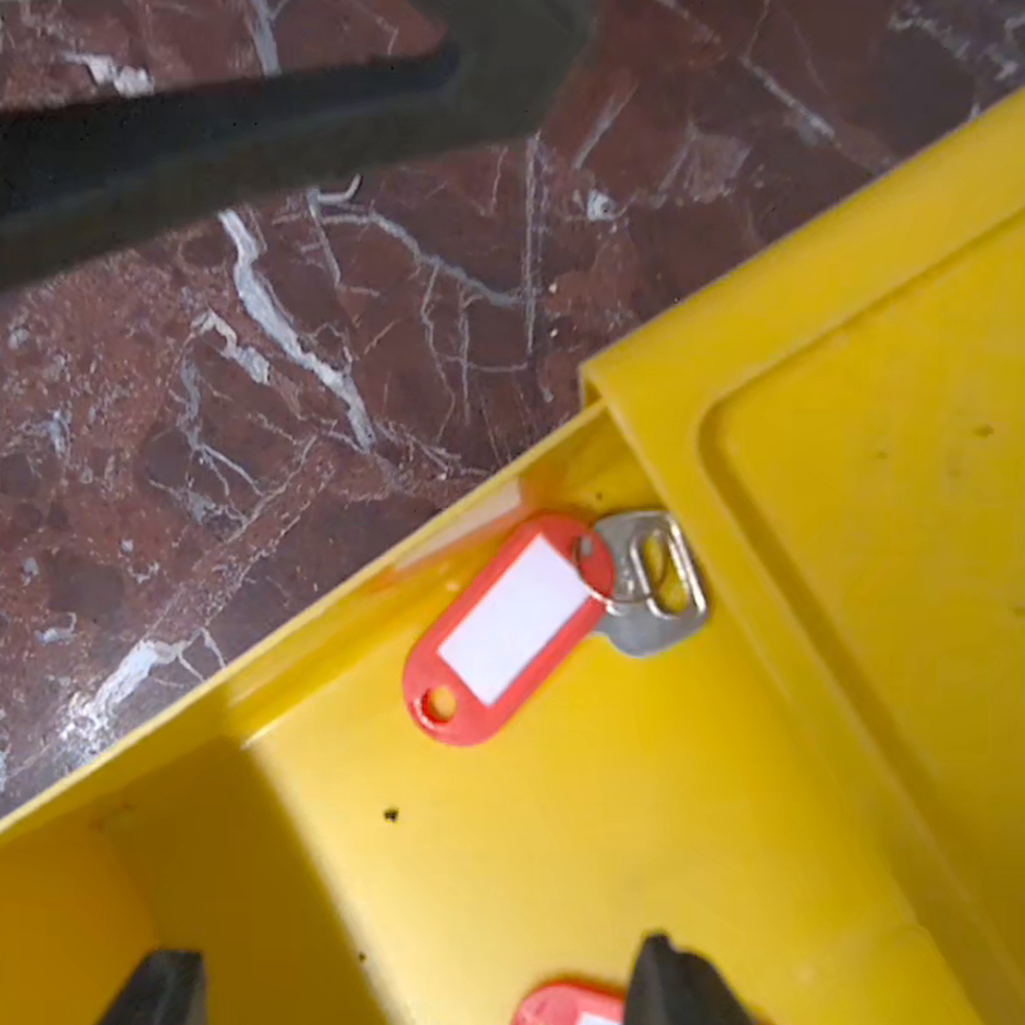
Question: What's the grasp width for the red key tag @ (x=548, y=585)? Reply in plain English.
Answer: Somewhere near 0.022 m.

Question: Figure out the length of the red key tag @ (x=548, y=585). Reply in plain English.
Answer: That's around 0.049 m.

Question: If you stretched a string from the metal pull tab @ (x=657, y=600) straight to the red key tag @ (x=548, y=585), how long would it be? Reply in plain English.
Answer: Around 0.020 m, point to point.

